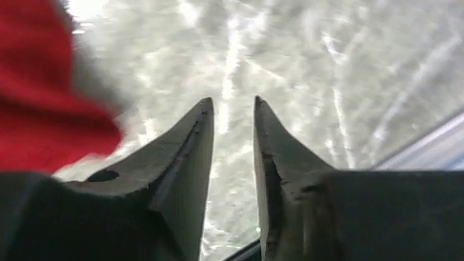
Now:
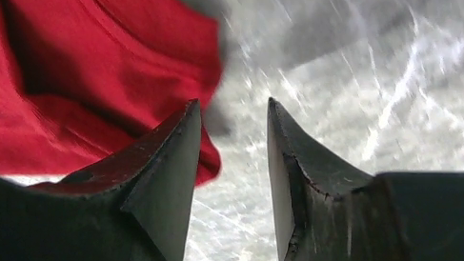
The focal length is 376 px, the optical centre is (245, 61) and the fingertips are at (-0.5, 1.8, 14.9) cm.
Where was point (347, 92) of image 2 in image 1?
[191, 72]
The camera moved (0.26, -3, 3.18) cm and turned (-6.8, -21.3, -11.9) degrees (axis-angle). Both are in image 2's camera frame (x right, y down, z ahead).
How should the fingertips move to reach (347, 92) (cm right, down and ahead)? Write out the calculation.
Same point in image 1: (191, 72)
Lens distortion: small
Corrected for the turn = (191, 72) rotated by (6.8, 21.3, 11.9) degrees = (336, 30)
Parallax in y = 30 - 92 = -62 px
Pixels from centre = 30 - 61 = -31 px
Depth = (focal length * move down - pixels from centre * move ahead) / parallax = (376 * (-3) - (-31) * 3.18) / (-62) = (-1128 - (-98.58)) / (-62) = -1029.42 / (-62) = 16.6 cm
Right of the camera = (x - centre x) * depth / focal length = (347 - 245) * 16.6 / 376 = 4.5 cm
Down from the camera = (y - centre y) * depth / focal length = (92 - 61) * 16.6 / 376 = 1.4 cm
From the fingertips = (right, down, depth) - fingertips = (4.5, 1.4, 16.6) - (-0.5, 1.8, 14.9) = (5.0, -0.4, 1.7) cm
Is that point where the fingertips would close? maybe
